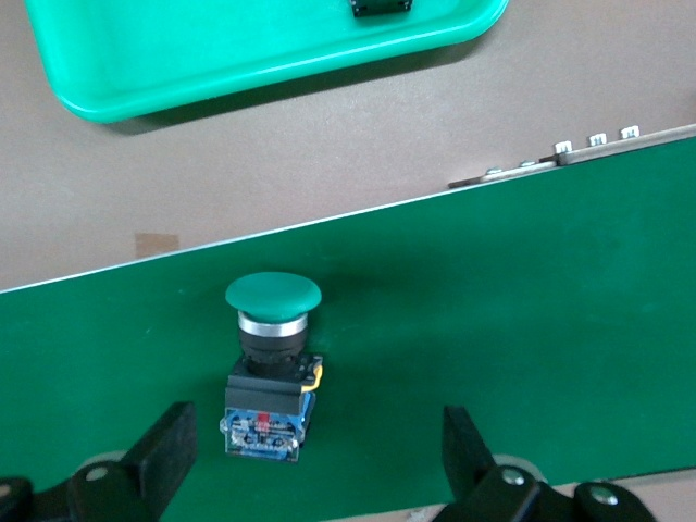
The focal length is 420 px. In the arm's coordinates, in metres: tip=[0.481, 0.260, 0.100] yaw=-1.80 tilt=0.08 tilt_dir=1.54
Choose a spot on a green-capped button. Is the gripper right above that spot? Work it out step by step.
Green-capped button: at (271, 360)
Going straight down, the gripper lands at: (333, 379)
Gap right in the image ~ -0.022 m
Gap up in the image ~ 0.019 m
Image right, in the arm's axes = (cos(yaw), sin(yaw)) = (cos(-1.80), sin(-1.80)) = (-0.227, -0.974)
Image up, in the arm's axes = (-sin(yaw), cos(yaw)) = (0.974, -0.227)
Move = gap right * image right + gap up * image up = -0.022 * (-0.227, -0.974) + 0.019 * (0.974, -0.227) = (0.024, 0.017) m
New position = tip + move = (0.481, 0.260) + (0.024, 0.017) = (0.505, 0.277) m
Length of the move = sqrt(0.024**2 + 0.017**2) = 0.029 m
Lined up (within 0.02 m)? 0.029 >= 0.02, so no
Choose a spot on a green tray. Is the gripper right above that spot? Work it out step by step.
Green tray: at (218, 66)
Going straight down, the gripper lands at: (333, 379)
Gap right in the image ~ -0.072 m
Gap up in the image ~ 0.163 m
Image right, in the arm's axes = (cos(yaw), sin(yaw)) = (cos(-1.80), sin(-1.80)) = (-0.227, -0.974)
Image up, in the arm's axes = (-sin(yaw), cos(yaw)) = (0.974, -0.227)
Move = gap right * image right + gap up * image up = -0.072 * (-0.227, -0.974) + 0.163 * (0.974, -0.227) = (0.175, 0.033) m
New position = tip + move = (0.481, 0.260) + (0.175, 0.033) = (0.656, 0.293) m
Length of the move = sqrt(0.175**2 + 0.033**2) = 0.178 m
Lined up (within 0.02 m)? 0.178 >= 0.02, so no
